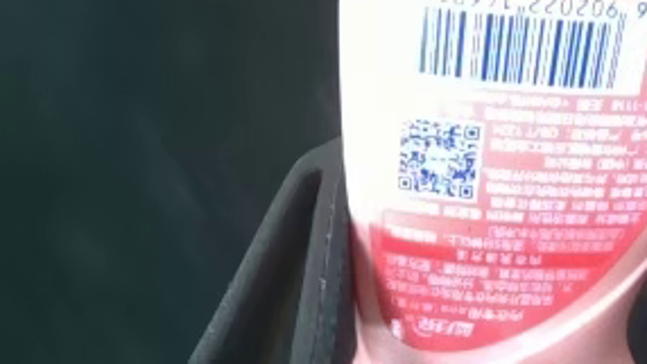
1. Can you tell how far point (426, 130) is from the camera (millimeters)?
101 mm
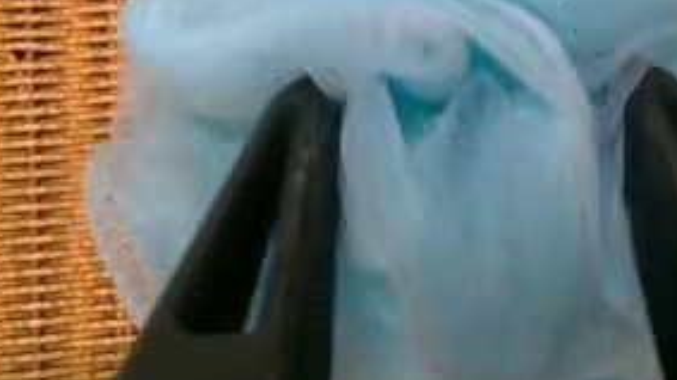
2. Can you tell how far point (369, 326) is from the camera (millimeters)?
122 mm
